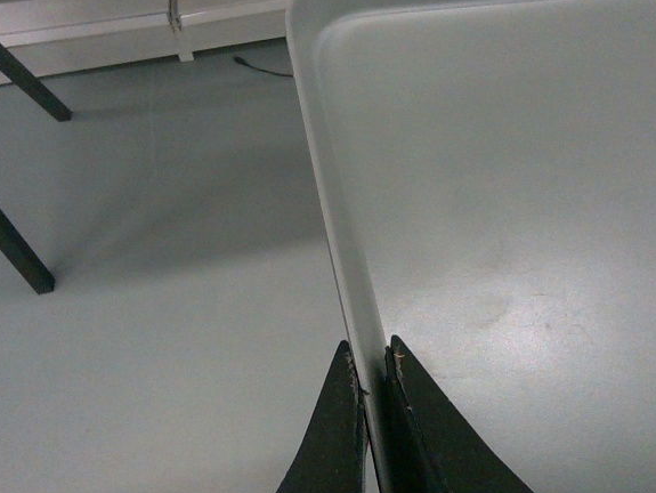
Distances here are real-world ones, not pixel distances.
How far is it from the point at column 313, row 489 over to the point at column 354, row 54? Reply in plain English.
Estimated: 13.6 centimetres.

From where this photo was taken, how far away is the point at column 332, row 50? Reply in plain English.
Close to 15.5 centimetres.

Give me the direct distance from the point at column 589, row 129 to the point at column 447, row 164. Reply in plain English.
~4.7 centimetres

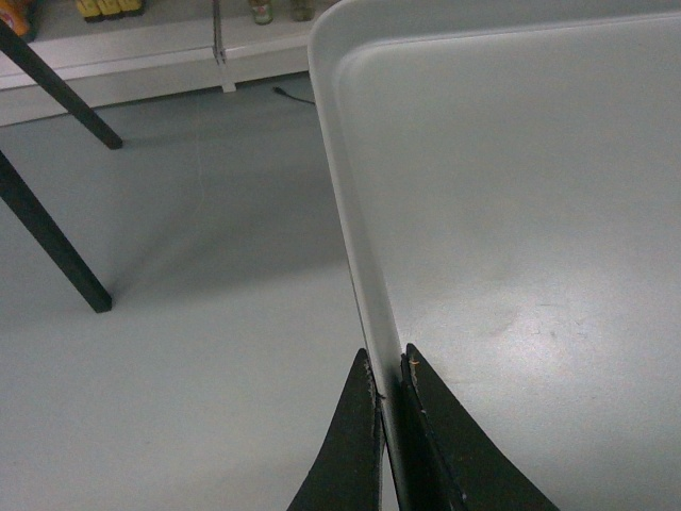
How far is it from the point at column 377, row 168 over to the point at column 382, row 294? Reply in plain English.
Estimated: 4.5 centimetres.

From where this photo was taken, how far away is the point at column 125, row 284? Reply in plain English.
Close to 106.2 centimetres.

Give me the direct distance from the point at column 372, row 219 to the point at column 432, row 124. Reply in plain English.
~4.6 centimetres

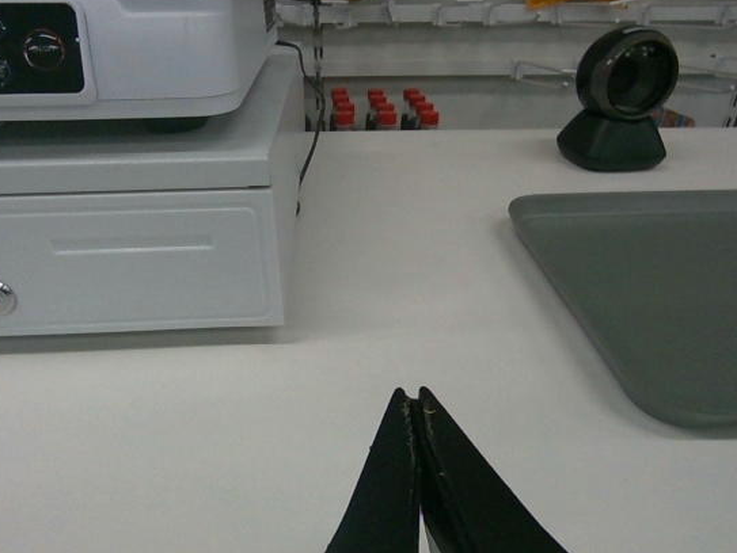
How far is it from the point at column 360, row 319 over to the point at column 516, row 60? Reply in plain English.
Estimated: 98.2 centimetres.

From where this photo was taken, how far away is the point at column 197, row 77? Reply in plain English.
Close to 24.9 centimetres.

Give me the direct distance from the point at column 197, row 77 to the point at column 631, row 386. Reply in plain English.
~25.9 centimetres

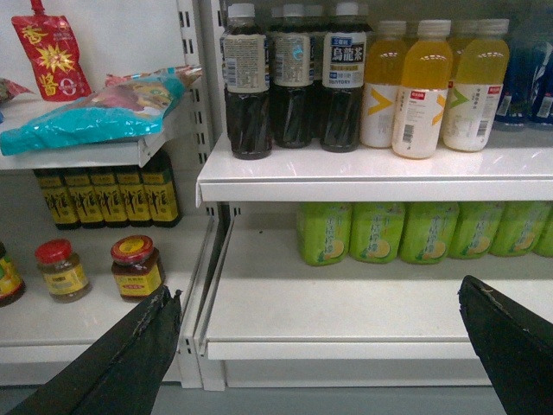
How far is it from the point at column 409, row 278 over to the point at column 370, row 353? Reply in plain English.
Estimated: 18.9 centimetres.

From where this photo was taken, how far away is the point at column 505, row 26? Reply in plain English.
Close to 48.4 centimetres.

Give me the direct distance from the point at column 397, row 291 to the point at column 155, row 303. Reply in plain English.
~64.3 centimetres

